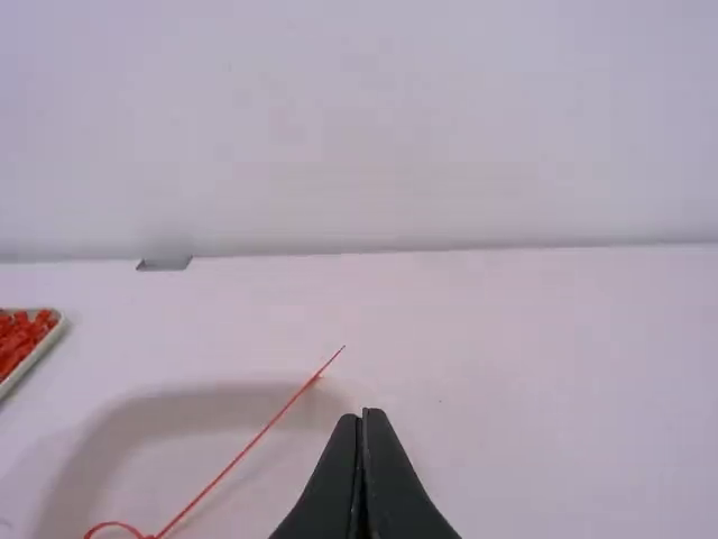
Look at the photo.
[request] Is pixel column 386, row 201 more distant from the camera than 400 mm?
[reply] Yes.
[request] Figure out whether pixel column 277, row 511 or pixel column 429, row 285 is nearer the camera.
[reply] Pixel column 277, row 511.
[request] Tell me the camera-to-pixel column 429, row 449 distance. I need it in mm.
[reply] 319 mm.
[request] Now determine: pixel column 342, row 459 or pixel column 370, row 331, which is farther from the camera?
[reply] Pixel column 370, row 331.
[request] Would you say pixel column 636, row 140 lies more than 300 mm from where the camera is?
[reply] Yes.
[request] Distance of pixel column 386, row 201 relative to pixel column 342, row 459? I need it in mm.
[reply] 517 mm.
